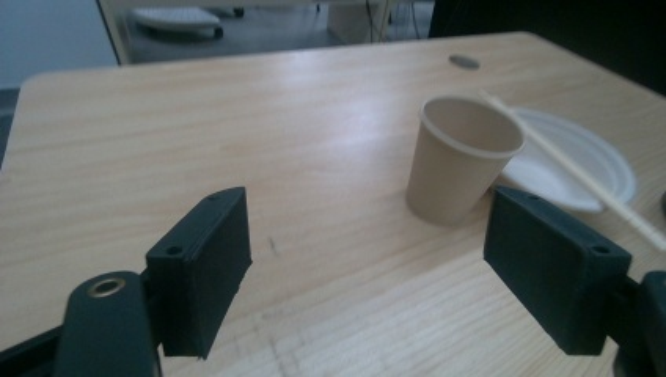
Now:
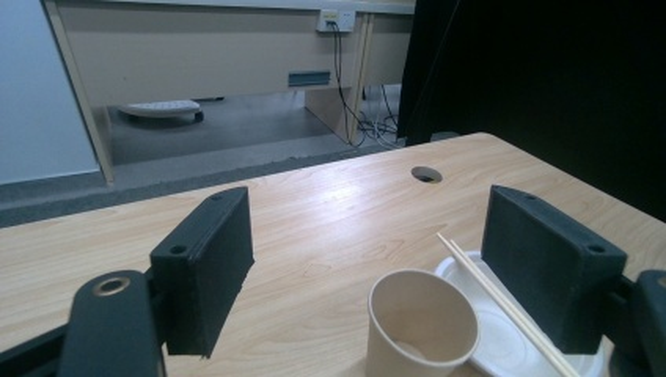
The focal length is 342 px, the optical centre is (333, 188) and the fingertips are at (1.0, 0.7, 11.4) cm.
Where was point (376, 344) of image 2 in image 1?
[424, 148]
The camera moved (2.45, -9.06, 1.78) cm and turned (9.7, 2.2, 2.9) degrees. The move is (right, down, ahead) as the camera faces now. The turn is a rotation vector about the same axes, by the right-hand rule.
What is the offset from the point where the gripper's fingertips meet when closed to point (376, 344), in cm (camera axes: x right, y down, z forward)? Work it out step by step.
Match in image 1: (424, 148)
Lens distortion: small
With the camera's turn undone = (424, 148) rotated by (-9.7, -2.2, -2.9) degrees = (409, 202)
Parallax in y = 202 - 344 = -142 px
Pixels from centre = 202 - 188 = 14 px
Depth = (focal length · move down - pixels from centre · move ahead) / parallax = (342 · (-9.06) - 14 · 1.78) / (-142) = (-3098.52 - 24.92) / (-142) = -3123.44 / (-142) = 22.0 cm
Right of the camera = (x - centre x) · depth / focal length = (376 - 333) · 22.0 / 342 = 2.8 cm
Down from the camera = (y - centre y) · depth / focal length = (344 - 188) · 22.0 / 342 = 10.0 cm
Offset = (right, down, depth) - fingertips = (2.8, 10.0, 22.0) - (1.0, 0.7, 11.4) = (1.8, 9.3, 10.6) cm
Between the fingers? no
